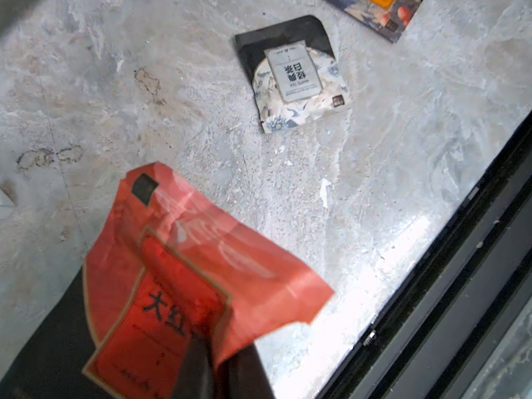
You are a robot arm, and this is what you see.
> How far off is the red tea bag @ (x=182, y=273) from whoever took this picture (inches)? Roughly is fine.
Maybe 4 in.
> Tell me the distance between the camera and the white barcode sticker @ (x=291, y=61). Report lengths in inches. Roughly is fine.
The white barcode sticker @ (x=291, y=61) sits about 11 in away.
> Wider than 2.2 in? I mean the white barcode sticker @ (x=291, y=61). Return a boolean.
false
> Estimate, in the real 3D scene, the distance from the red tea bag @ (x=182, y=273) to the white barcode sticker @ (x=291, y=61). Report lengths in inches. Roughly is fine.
I'd say 9 in.
